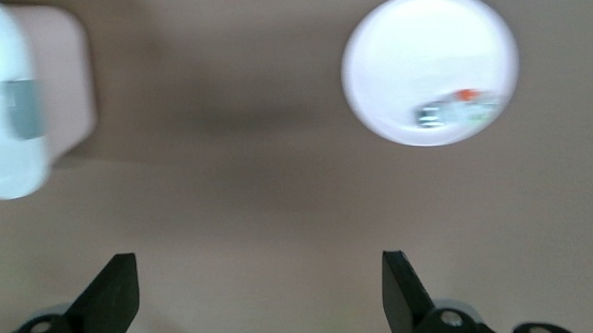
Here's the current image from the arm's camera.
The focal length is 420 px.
In a straight line, how far is the pink plate seen at (414,54) from the fingertips? Reply in plain English.
38.5 cm away.

